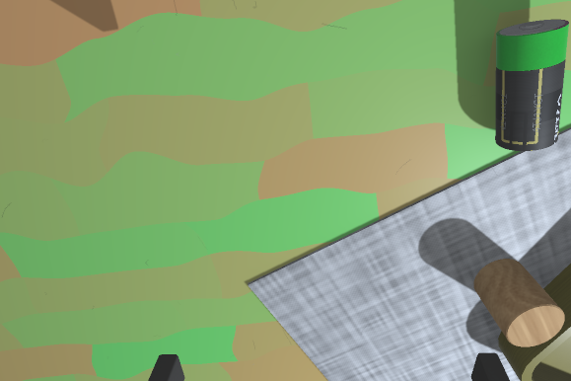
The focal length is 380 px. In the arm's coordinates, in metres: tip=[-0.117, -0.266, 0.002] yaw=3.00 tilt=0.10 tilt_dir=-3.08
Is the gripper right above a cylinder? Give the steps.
Cylinder: at (518, 303)
Spot straight below the gripper: (307, 216)
Offset right in the picture ~ 0.109 m
Offset up in the picture ~ -0.040 m
Picture right, in the arm's axes = (cos(yaw), sin(yaw)) = (cos(3.00), sin(3.00)) = (-0.990, 0.141)
Picture up, in the arm's axes = (-sin(yaw), cos(yaw)) = (-0.141, -0.990)
Move = offset right * picture right + offset up * picture up = 0.109 * (-0.990, 0.141) + (-0.040) * (-0.141, -0.990) = (-0.102, 0.055) m
Target = tip + move = (-0.117, -0.266) + (-0.102, 0.055) = (-0.219, -0.211) m
Length of the move = sqrt((-0.102)**2 + 0.055**2) = 0.116 m
Lined up (within 0.02 m)? 0.116 >= 0.02, so no
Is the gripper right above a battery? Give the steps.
Battery: at (530, 84)
Spot straight below the gripper: (307, 216)
Offset right in the picture ~ 0.092 m
Offset up in the picture ~ 0.072 m
Picture right, in the arm's axes = (cos(yaw), sin(yaw)) = (cos(3.00), sin(3.00)) = (-0.990, 0.141)
Picture up, in the arm's axes = (-sin(yaw), cos(yaw)) = (-0.141, -0.990)
Move = offset right * picture right + offset up * picture up = 0.092 * (-0.990, 0.141) + 0.072 * (-0.141, -0.990) = (-0.101, -0.058) m
Target = tip + move = (-0.117, -0.266) + (-0.101, -0.058) = (-0.218, -0.324) m
Length of the move = sqrt((-0.101)**2 + (-0.058)**2) = 0.116 m
Lined up (within 0.02 m)? 0.116 >= 0.02, so no
